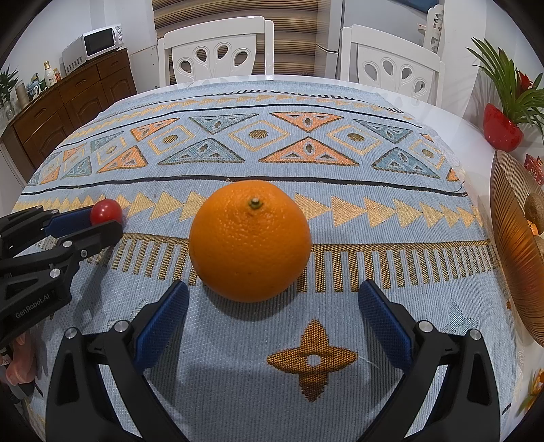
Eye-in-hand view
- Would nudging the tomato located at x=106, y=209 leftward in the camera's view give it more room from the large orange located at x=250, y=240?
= yes
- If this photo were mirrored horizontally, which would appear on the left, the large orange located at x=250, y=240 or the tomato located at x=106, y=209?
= the large orange
